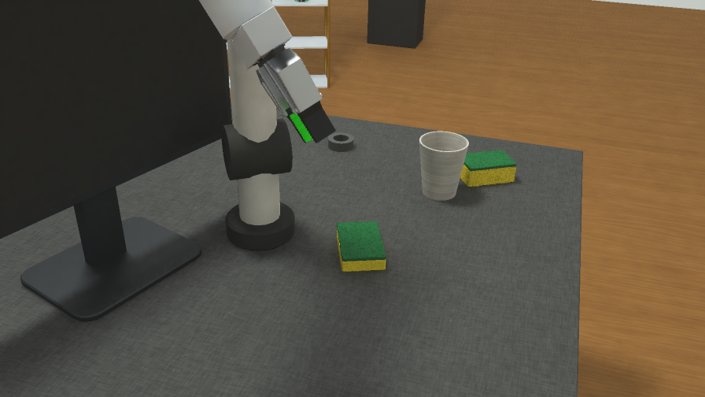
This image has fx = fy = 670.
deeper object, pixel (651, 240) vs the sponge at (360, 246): pixel (651, 240)
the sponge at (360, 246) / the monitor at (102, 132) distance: 40.3 cm
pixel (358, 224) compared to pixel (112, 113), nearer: pixel (112, 113)
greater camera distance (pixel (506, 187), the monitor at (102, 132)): pixel (506, 187)
